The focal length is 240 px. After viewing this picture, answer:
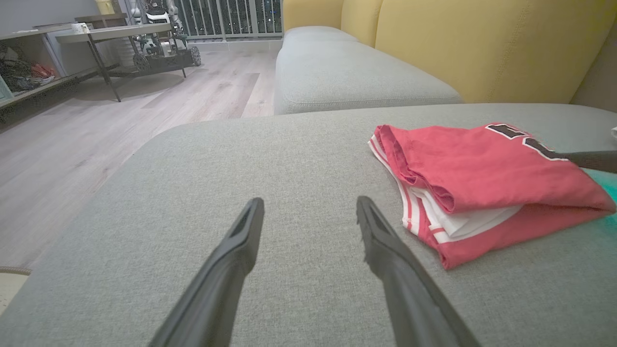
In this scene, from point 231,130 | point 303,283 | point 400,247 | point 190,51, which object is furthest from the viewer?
point 190,51

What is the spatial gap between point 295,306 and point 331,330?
30 millimetres

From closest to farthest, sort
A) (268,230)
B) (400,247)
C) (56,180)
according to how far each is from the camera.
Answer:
(400,247), (268,230), (56,180)

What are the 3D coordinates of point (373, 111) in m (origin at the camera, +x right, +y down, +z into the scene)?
(0.127, -0.141, 0.455)

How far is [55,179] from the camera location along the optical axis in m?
0.939

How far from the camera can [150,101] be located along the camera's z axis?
5.554 feet

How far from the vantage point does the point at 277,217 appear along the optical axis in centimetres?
23.3

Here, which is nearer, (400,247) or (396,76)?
(400,247)

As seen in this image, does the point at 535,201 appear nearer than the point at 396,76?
Yes

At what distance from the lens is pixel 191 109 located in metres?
1.548

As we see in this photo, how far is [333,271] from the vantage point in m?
0.192

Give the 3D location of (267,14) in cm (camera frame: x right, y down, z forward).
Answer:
(-59.3, -247.3, 337.9)

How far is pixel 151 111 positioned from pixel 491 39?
1797 mm

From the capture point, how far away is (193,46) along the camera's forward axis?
2658 millimetres

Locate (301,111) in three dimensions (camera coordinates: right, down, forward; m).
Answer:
(-0.019, -0.197, 0.640)

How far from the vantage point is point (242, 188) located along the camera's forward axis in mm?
270

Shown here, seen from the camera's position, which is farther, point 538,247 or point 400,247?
point 538,247

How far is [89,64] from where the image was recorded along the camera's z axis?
6.572ft

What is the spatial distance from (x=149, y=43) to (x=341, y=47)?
7.907ft

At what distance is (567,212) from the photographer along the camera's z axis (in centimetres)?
21.3

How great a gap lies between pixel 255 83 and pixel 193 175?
6.440 ft

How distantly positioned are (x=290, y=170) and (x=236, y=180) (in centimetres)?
6.7

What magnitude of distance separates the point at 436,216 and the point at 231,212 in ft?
0.638
